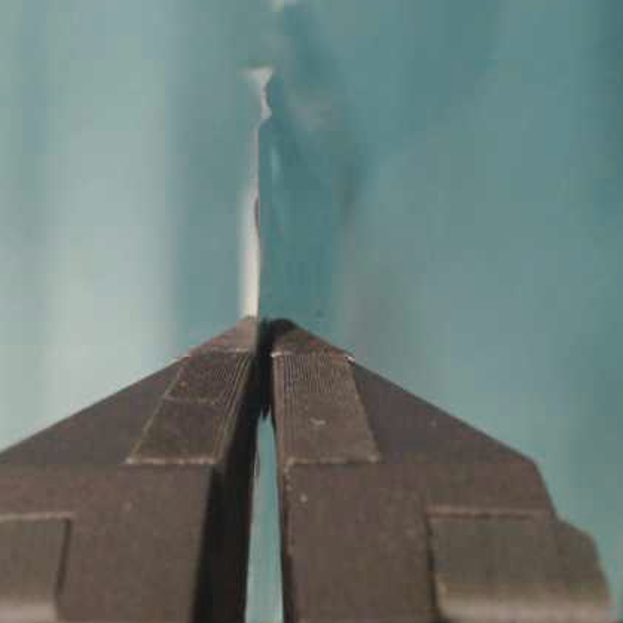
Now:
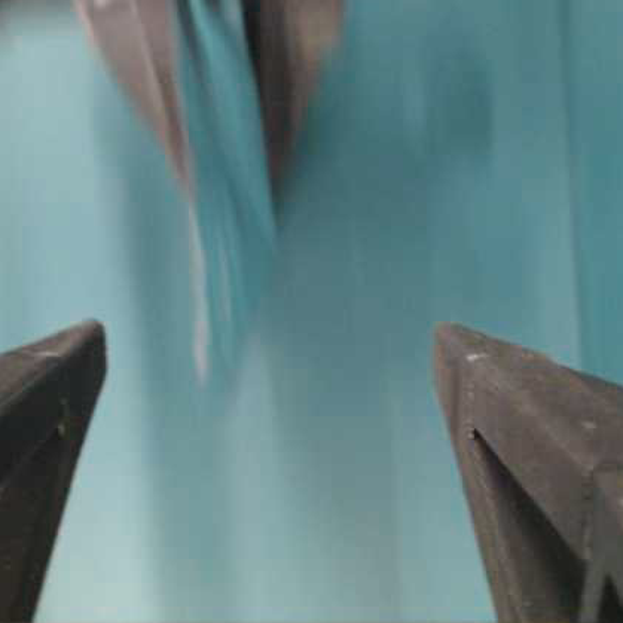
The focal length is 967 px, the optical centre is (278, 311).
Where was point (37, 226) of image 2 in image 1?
[69, 121]
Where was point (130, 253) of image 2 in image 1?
[175, 167]
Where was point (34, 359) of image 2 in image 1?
on the gripper
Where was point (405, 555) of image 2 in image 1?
hidden
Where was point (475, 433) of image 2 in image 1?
on the gripper
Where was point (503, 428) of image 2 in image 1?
on the gripper
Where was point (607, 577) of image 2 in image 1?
on the gripper
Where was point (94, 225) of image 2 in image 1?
[136, 128]
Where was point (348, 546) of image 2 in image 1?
hidden
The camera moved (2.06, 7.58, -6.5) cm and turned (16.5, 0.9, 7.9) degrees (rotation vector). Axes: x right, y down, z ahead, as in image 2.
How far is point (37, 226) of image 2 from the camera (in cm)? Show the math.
Same point in image 1: (69, 121)
Lens distortion: small
Without the rotation = (69, 121) rotated by (-16.5, -0.9, -7.9) degrees = (50, 432)
Parallax in y = 432 - 226 = 206 px
Pixels from centre = 432 - 311 = 121 px
Depth = (focal length * move down - pixels from centre * move ahead) / parallax = (967 * 7.58 - 121 * (-6.5)) / 206 = (7329.86 - (-786.5)) / 206 = 8116.36 / 206 = 39.4 cm
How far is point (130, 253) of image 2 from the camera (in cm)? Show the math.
Same point in image 1: (175, 167)
Lens distortion: small
Without the rotation = (175, 167) rotated by (-16.5, -0.9, -7.9) degrees = (160, 463)
Parallax in y = 463 - 253 = 210 px
Pixels from centre = 463 - 311 = 152 px
Depth = (focal length * move down - pixels from centre * move ahead) / parallax = (967 * 7.58 - 152 * (-6.5)) / 210 = (7329.86 - (-988)) / 210 = 8317.86 / 210 = 39.6 cm
